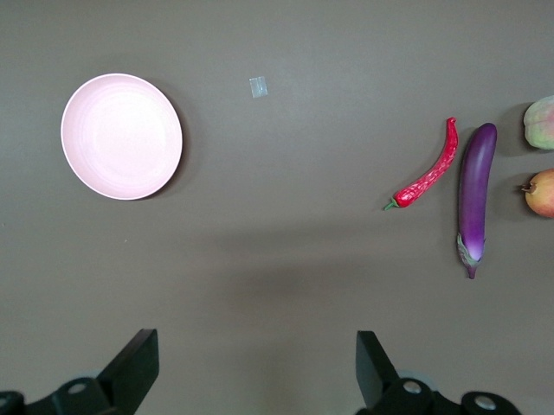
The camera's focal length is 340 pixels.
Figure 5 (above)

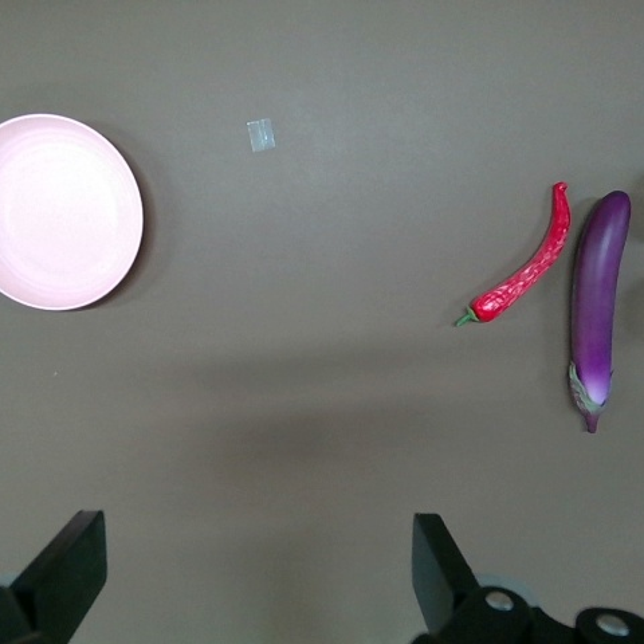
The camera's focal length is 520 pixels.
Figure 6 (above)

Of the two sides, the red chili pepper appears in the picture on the right.
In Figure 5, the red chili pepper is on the right.
